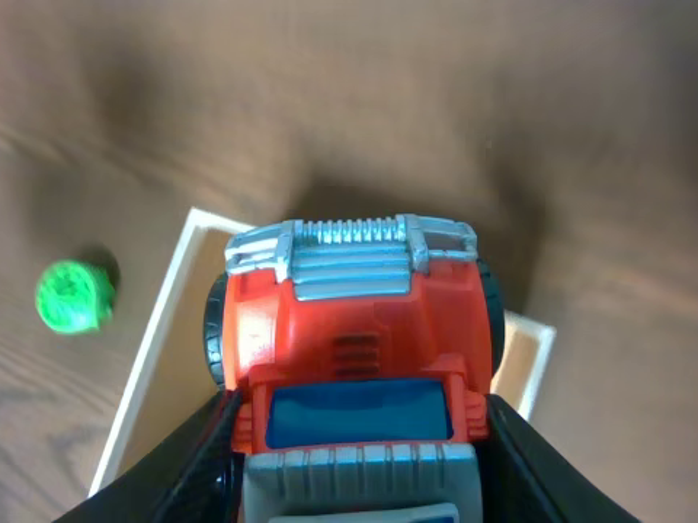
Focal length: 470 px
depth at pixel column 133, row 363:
360mm
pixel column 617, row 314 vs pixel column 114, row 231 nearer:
pixel column 617, row 314
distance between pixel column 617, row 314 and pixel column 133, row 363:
341mm
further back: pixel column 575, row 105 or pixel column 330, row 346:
pixel column 575, row 105
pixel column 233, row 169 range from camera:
357mm
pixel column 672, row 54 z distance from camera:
296mm
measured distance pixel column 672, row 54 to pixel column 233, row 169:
307mm
